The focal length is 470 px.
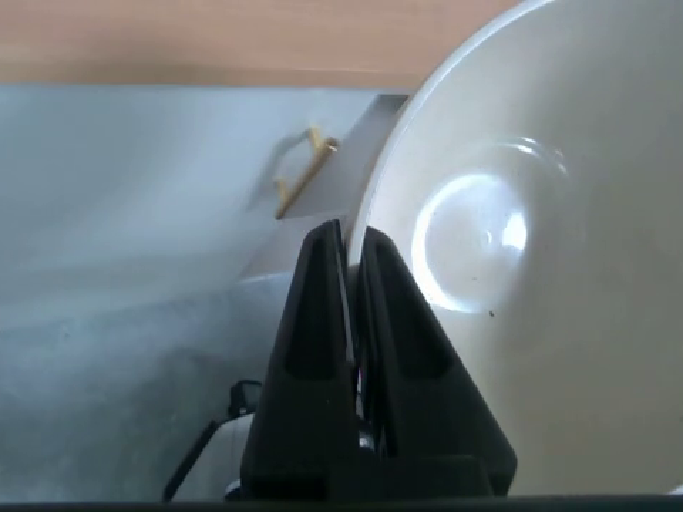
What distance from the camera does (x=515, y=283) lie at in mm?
180

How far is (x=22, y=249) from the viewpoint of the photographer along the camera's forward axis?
42.2 cm

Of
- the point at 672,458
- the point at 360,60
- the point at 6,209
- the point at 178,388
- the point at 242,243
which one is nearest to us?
the point at 672,458

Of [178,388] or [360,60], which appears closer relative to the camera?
[360,60]

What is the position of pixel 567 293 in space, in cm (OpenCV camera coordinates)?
(8.4, 1.4, 17.8)

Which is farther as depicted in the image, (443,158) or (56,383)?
(56,383)

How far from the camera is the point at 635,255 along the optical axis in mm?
170

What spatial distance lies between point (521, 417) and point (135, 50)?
20.2cm

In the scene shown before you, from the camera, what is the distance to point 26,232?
389 millimetres

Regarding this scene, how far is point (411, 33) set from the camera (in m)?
0.26

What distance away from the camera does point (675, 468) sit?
0.474ft

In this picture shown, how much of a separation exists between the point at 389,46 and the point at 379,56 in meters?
0.01

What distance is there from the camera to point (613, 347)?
0.560ft

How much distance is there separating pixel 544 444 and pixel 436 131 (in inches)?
4.39

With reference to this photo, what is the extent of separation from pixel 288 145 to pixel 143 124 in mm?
127

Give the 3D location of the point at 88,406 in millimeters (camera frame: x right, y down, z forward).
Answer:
(-448, 266, 788)

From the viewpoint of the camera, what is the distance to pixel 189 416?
859mm

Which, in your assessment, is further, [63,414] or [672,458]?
[63,414]

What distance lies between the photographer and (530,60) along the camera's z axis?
0.14 meters

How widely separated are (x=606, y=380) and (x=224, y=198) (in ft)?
1.21

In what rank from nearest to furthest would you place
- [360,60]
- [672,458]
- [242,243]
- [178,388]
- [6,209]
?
[672,458], [360,60], [6,209], [242,243], [178,388]

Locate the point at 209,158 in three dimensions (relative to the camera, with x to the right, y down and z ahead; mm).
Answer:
(-105, -78, 363)

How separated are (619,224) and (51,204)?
380mm
